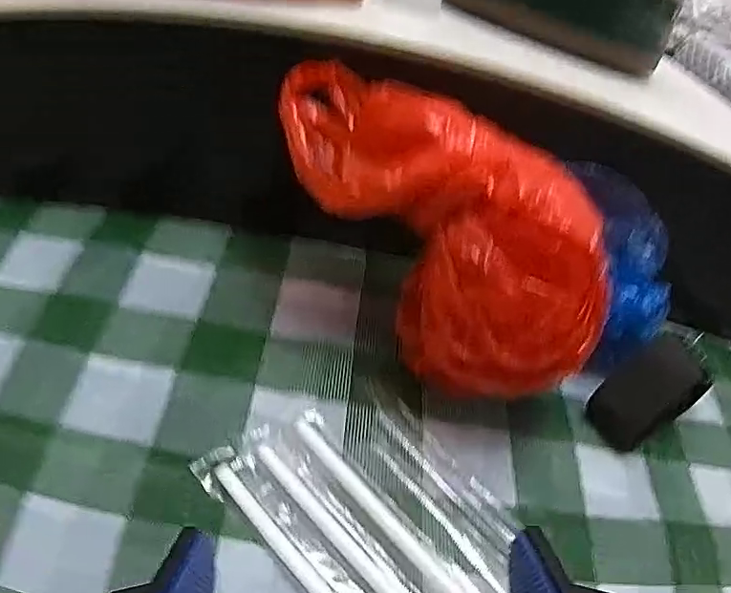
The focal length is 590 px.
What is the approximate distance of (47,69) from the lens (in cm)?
21.4

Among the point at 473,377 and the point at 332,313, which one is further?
the point at 332,313

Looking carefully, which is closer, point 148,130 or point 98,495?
point 98,495

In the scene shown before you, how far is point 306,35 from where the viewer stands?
209mm

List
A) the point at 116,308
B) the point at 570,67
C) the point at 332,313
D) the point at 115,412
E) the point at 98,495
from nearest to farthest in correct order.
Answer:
the point at 98,495 → the point at 115,412 → the point at 116,308 → the point at 332,313 → the point at 570,67

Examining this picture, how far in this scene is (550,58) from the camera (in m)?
0.262

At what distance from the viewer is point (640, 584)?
6.40 inches

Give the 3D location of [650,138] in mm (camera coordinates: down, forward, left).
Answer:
(-70, 223, -119)

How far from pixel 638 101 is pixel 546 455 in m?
0.172

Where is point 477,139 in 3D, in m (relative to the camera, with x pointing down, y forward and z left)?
(-0.049, 0.174, -0.034)

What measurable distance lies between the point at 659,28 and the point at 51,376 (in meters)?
0.345

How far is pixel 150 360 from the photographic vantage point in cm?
19.3

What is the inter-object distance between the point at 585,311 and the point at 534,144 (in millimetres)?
93

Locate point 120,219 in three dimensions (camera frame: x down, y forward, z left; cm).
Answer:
(-3.8, 24.9, 11.0)

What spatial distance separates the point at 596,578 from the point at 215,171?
21.6 centimetres

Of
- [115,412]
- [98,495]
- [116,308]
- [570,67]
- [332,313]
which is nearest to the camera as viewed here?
[98,495]

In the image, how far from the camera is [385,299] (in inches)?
9.61

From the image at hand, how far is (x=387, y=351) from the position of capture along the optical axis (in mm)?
221

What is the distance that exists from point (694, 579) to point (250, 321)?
0.191 meters

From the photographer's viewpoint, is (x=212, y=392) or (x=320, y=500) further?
(x=212, y=392)

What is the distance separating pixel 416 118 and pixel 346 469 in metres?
0.111

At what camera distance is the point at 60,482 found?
0.150 metres

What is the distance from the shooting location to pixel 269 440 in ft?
0.588
